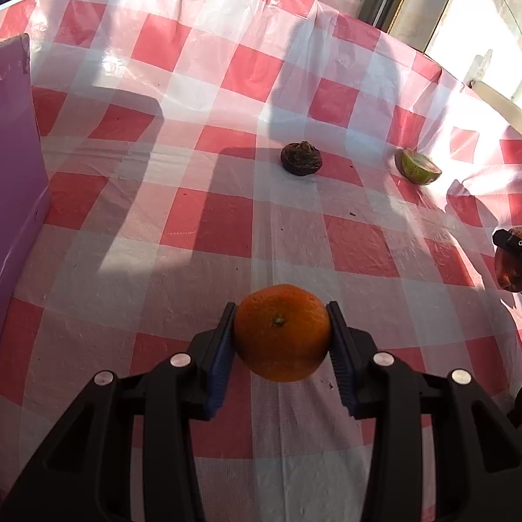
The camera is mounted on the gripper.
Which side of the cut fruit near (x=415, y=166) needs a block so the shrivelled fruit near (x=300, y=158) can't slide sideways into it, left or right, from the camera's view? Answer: Left.
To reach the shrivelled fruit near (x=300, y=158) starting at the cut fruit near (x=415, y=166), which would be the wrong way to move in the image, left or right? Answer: Right.
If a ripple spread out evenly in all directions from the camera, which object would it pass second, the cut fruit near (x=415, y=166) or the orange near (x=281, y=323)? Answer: The cut fruit.
